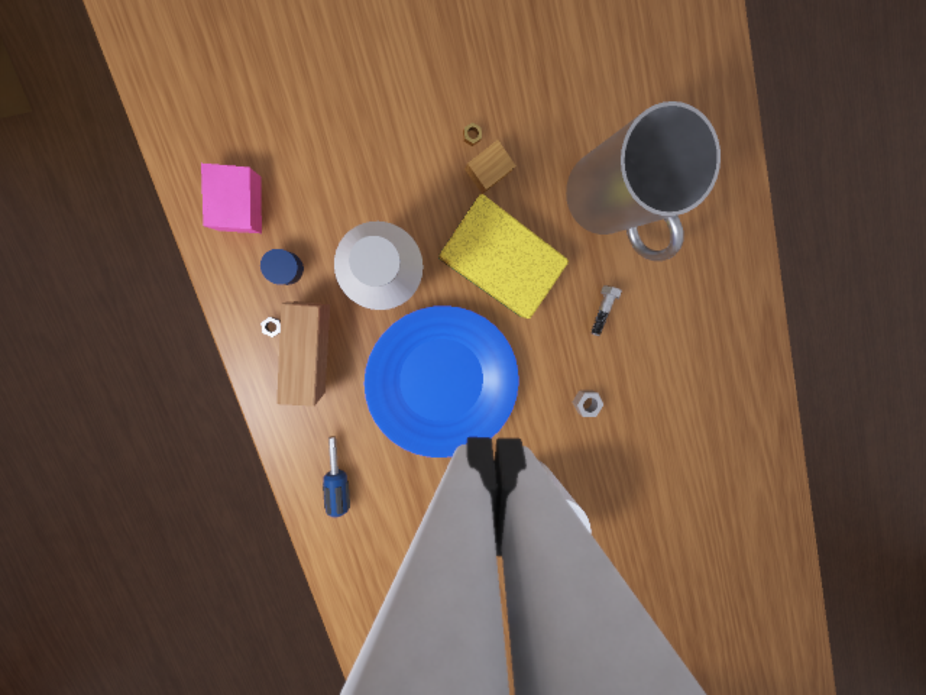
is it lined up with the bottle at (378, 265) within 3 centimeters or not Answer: No.
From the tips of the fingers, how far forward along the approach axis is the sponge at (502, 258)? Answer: 29.9 centimeters.
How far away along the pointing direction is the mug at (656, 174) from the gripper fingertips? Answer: 34.1 centimeters.
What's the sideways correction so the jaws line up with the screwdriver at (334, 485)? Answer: 13.1 centimeters left.
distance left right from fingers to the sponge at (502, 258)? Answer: 3.0 centimeters right.
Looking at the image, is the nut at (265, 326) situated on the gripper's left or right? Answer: Left.
